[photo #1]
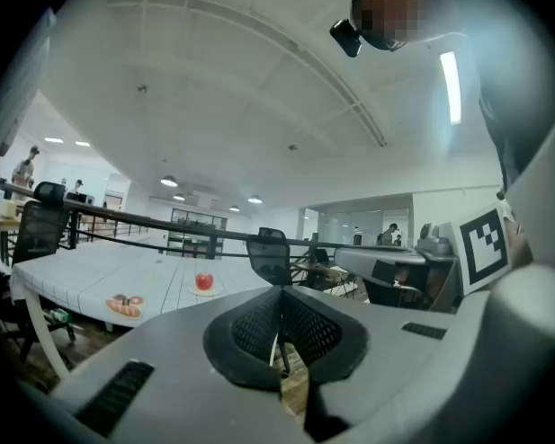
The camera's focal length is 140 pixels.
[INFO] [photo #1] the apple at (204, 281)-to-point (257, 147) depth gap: 297 cm.
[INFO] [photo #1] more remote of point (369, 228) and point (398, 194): Point (369, 228).
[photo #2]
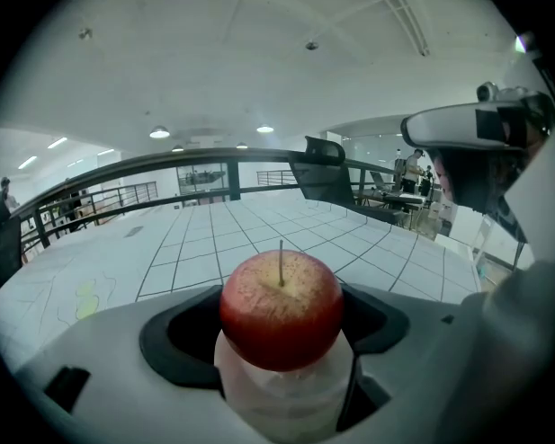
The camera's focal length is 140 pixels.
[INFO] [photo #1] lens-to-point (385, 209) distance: 390 cm.
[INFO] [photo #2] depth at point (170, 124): 320 cm.
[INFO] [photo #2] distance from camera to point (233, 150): 64 cm.
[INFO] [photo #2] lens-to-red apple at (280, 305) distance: 6 cm.
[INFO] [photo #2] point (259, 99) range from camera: 315 cm.
